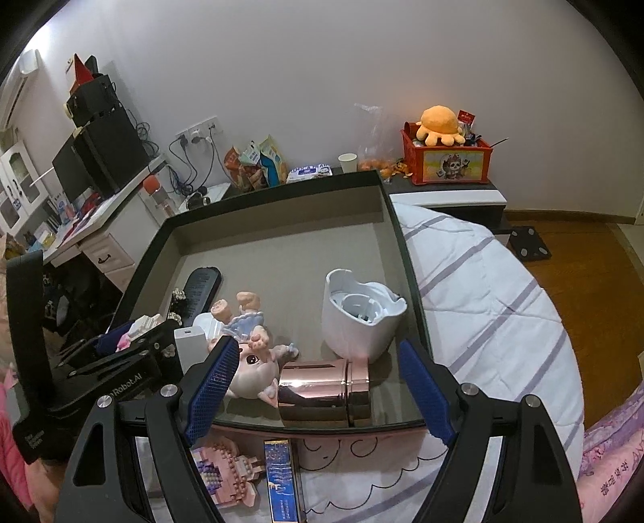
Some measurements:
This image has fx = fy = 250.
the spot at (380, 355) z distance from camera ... 0.173 m
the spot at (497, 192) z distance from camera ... 0.727 m
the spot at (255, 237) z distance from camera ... 0.294 m
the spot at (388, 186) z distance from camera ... 0.869 m
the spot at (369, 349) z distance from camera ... 0.145 m
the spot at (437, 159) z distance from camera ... 0.747 m
